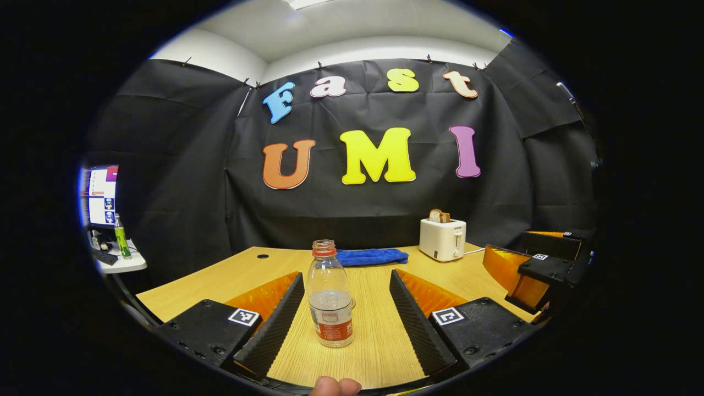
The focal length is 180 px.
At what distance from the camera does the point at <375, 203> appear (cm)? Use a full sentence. From the viewpoint of this photo, the point at <375, 203> is 74.0 centimeters away.
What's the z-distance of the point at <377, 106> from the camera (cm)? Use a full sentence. The point at <377, 106> appears at a camera distance of 77.8 centimeters.
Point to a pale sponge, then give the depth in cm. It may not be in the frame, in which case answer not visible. not visible
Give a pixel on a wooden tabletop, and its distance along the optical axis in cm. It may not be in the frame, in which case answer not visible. <242, 274>, 43.5 centimeters
